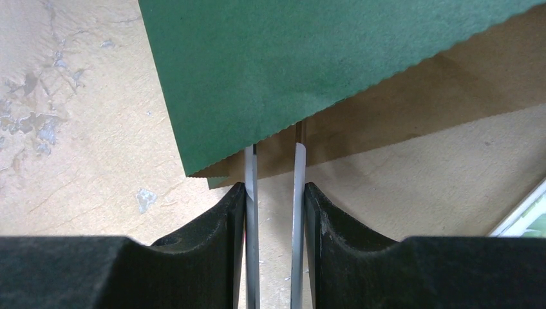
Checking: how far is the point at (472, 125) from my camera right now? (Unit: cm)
16.8 cm from the camera.

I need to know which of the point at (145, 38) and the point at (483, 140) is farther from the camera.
The point at (145, 38), I'd say.

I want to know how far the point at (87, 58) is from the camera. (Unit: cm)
About 23.1 cm.

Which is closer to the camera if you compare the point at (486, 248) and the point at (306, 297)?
Should be the point at (486, 248).

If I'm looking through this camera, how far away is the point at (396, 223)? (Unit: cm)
The depth is 17.1 cm.

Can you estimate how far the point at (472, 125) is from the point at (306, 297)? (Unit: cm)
approx 14.9 cm

